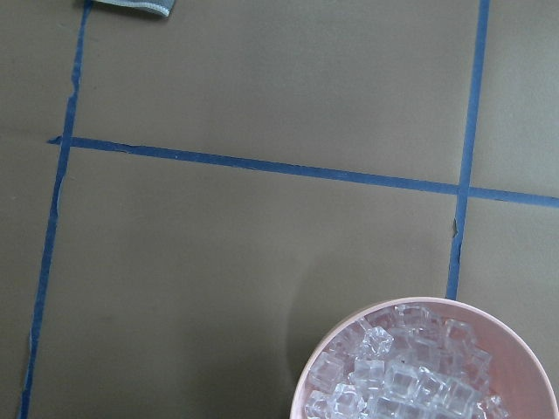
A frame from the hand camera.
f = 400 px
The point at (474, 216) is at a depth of 40 centimeters.
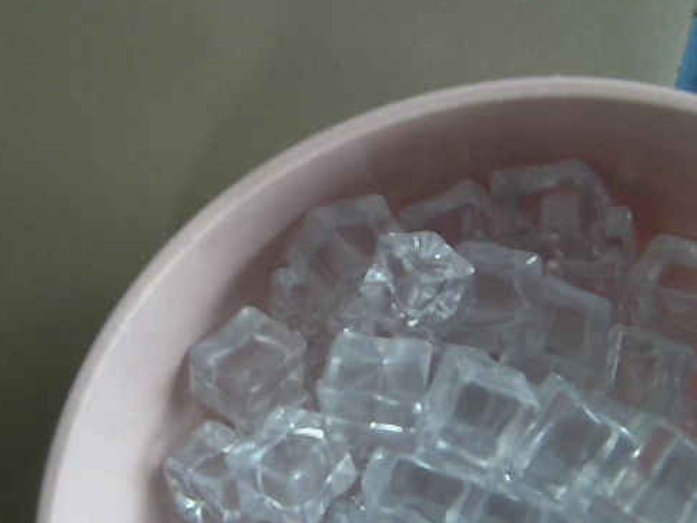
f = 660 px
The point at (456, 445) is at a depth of 16 centimeters.
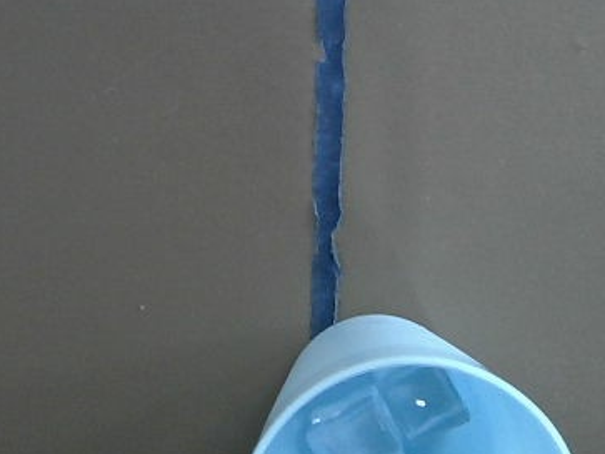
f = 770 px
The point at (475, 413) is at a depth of 23 centimeters.
